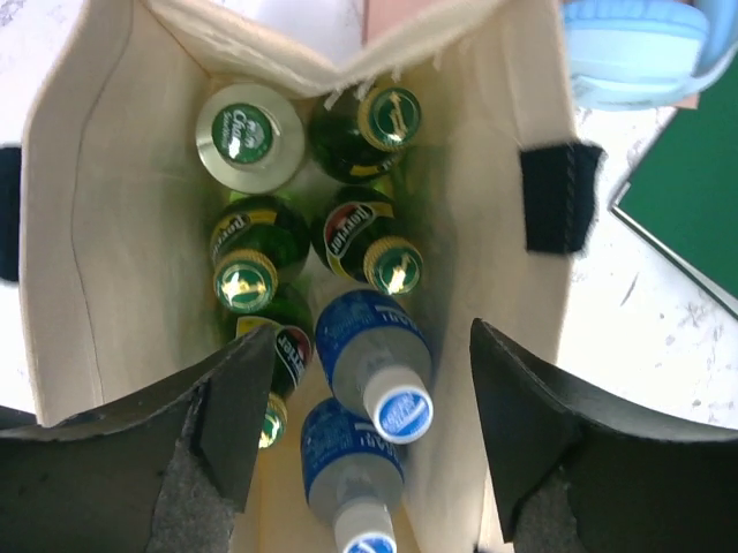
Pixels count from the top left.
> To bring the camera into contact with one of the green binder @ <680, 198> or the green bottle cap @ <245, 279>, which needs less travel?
the green bottle cap
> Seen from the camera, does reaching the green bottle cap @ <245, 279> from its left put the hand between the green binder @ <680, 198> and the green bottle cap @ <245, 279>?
no
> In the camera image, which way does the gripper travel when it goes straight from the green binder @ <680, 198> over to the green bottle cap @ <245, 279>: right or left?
left
